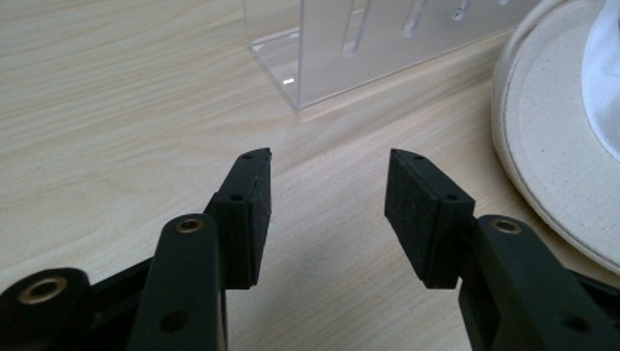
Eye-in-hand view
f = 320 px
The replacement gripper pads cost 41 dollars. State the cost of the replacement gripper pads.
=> 41 dollars
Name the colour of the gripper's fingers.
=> Black
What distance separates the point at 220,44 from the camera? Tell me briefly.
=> Around 204 millimetres.
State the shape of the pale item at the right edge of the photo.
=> It appears round, with a curved rim.
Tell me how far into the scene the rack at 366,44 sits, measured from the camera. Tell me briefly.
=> Close to 161 millimetres.
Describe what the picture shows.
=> A robot gripper's two open jaws reach over a light wood-grain surface, with a clear plastic slotted stand at the top and a pale round item holding something white at the right.
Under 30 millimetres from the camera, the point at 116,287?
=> no
